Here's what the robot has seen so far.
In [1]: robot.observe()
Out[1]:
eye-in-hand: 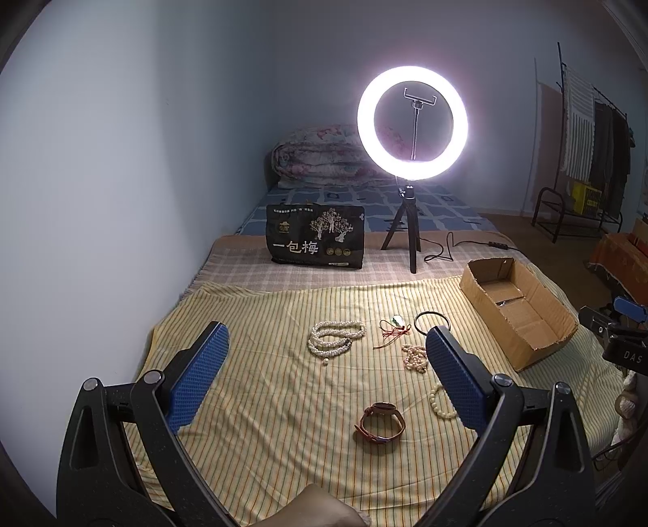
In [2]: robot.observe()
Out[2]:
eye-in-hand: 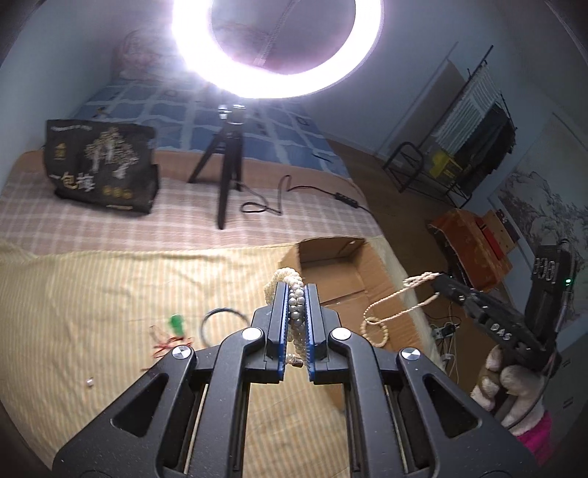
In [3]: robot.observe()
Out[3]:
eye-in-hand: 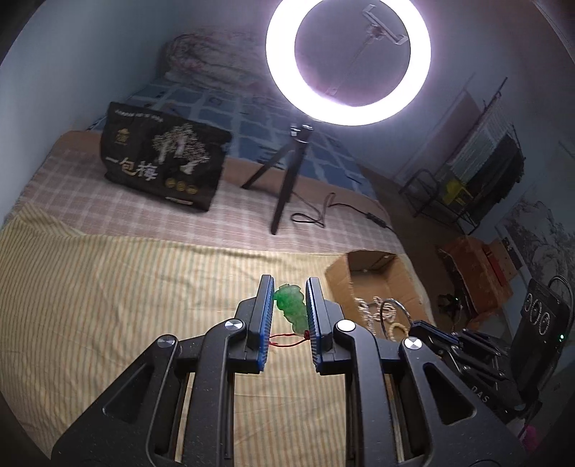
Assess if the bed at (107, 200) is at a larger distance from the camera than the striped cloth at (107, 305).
Yes.
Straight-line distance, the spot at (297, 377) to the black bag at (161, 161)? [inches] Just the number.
14.9
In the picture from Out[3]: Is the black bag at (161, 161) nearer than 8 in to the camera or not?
No.
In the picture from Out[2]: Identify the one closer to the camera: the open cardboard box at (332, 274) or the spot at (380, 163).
open cardboard box at (332, 274)
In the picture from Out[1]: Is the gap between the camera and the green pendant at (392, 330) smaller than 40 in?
Yes.
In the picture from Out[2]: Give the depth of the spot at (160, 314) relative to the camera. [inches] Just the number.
9.5
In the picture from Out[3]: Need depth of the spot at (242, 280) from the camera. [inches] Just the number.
12.5
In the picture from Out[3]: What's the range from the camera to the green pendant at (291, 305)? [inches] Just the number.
4.7
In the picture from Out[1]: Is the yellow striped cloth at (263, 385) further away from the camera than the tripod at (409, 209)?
No.
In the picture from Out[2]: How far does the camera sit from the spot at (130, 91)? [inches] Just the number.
22.1
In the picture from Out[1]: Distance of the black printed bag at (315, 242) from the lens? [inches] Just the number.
23.1
